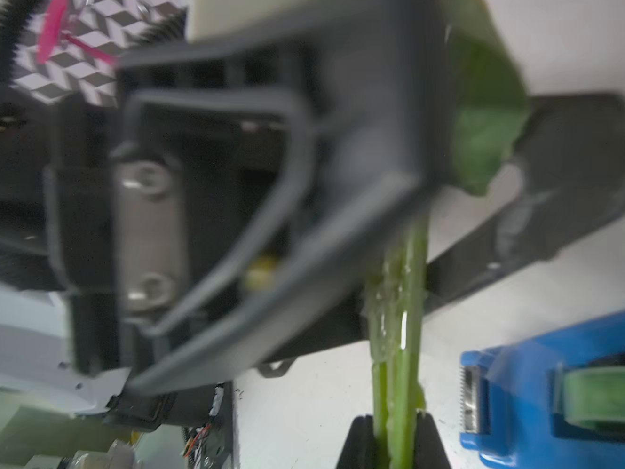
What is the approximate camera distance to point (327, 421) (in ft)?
0.810

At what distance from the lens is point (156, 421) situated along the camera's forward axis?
1.488 ft

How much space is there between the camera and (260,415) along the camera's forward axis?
1.142 ft

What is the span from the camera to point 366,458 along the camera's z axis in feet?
0.227

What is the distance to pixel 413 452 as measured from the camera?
6.5 cm

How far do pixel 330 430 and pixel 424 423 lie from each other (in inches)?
7.34

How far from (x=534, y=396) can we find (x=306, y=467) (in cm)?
19.6

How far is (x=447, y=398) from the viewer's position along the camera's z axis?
16.7 centimetres

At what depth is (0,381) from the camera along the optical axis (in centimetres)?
41.1

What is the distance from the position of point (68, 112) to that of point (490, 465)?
0.594 ft

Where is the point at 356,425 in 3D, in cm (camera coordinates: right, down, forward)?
(1.2, 4.8, 8.2)

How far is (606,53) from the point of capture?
17.0cm

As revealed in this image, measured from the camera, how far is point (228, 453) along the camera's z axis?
38.5cm

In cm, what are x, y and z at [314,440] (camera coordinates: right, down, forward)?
(0.3, 15.5, 25.2)

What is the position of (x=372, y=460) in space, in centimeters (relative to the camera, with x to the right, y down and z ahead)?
(1.4, 5.0, 7.1)
